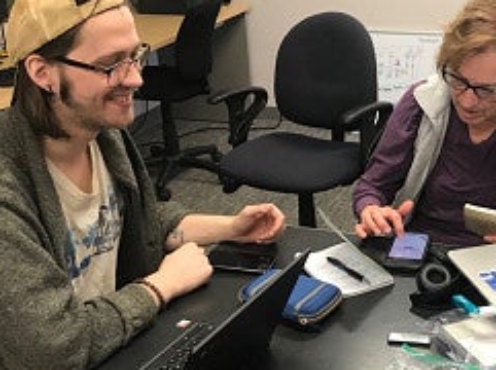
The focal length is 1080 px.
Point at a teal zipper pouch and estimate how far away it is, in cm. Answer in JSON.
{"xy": [301, 299], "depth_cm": 175.0}
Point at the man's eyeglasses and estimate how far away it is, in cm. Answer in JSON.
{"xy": [114, 68], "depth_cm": 176.3}
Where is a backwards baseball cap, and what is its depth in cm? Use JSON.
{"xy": [52, 11], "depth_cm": 170.2}
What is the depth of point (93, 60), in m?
1.743
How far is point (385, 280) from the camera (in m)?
1.864
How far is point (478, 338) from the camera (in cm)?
164.6
